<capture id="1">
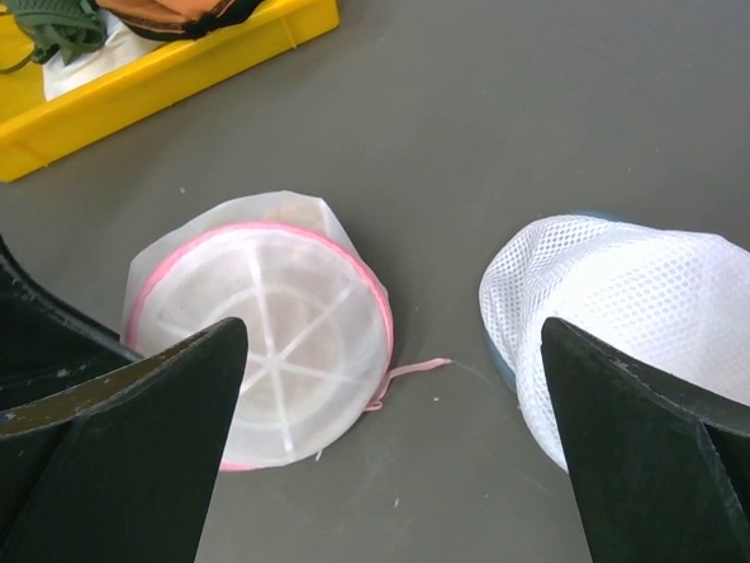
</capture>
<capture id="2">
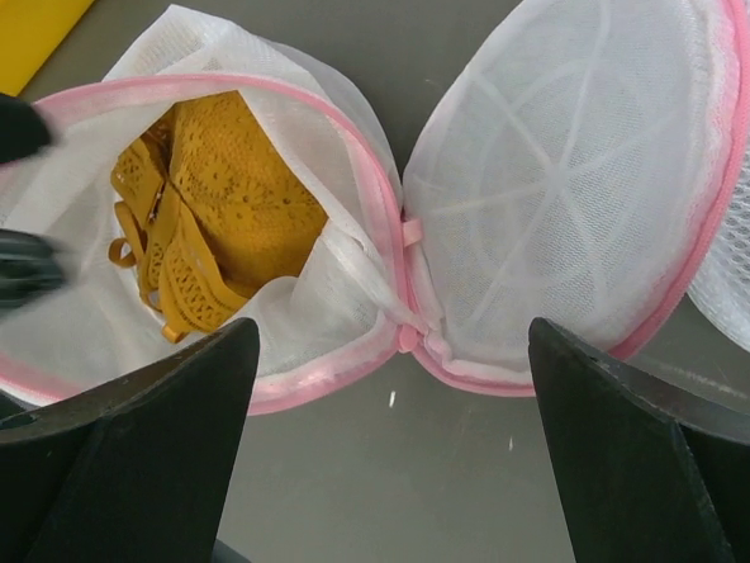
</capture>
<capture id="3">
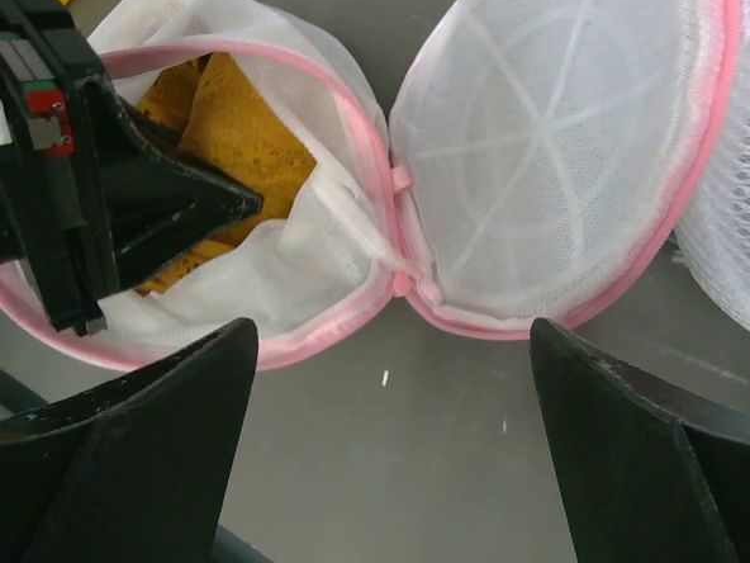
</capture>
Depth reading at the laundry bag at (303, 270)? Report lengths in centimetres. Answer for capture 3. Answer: 20.0 cm.
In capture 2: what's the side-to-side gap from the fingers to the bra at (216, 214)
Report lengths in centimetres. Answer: 7.8 cm left.
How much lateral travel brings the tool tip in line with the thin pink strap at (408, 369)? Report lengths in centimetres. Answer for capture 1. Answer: 0.6 cm right.
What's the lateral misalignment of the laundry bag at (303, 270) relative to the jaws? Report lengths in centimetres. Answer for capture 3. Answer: 3.7 cm left.
